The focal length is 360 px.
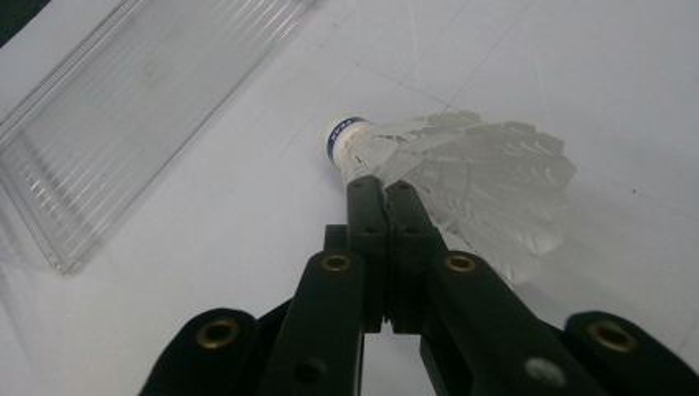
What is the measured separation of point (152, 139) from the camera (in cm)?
22.7

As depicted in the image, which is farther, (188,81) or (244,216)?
(188,81)

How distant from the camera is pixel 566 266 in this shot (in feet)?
0.452

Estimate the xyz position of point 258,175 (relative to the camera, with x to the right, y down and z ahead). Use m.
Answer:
(-0.049, -0.012, 0.195)

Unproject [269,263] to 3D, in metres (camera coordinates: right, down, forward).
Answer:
(-0.038, 0.032, 0.173)

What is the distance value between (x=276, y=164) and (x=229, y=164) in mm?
29

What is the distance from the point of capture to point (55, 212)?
228 mm

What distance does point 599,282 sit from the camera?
133 mm

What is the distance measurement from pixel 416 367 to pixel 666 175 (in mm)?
124

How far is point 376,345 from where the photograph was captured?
0.478 feet

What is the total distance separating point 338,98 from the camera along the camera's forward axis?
20.0 centimetres

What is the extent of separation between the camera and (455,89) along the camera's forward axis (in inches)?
7.11

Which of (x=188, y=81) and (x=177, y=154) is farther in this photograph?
(x=188, y=81)

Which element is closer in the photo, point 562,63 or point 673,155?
point 673,155

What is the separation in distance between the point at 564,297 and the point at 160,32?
0.307 meters

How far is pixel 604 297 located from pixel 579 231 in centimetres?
2.6

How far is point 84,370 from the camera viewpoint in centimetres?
18.0
